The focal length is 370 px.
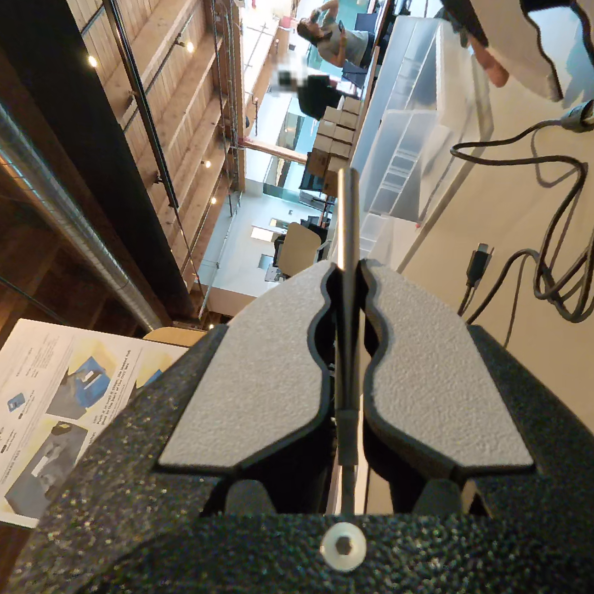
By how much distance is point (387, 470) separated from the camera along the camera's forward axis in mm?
71

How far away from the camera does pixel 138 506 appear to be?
6.1 centimetres

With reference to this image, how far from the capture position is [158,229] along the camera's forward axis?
4.068 metres

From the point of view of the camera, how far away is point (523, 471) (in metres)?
0.057

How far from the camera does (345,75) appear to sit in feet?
13.588

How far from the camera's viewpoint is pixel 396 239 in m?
0.535

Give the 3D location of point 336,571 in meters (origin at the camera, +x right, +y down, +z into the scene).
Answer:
(0.006, 0.035, 0.047)

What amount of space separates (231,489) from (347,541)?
2.0 cm

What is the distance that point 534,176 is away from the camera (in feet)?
0.790

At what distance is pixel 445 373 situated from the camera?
0.076m

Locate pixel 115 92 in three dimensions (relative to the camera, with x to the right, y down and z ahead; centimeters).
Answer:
(-189.4, -223.6, 439.1)

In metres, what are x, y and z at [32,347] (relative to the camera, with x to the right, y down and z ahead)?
(-0.425, 0.083, 0.691)

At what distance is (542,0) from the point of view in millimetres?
198
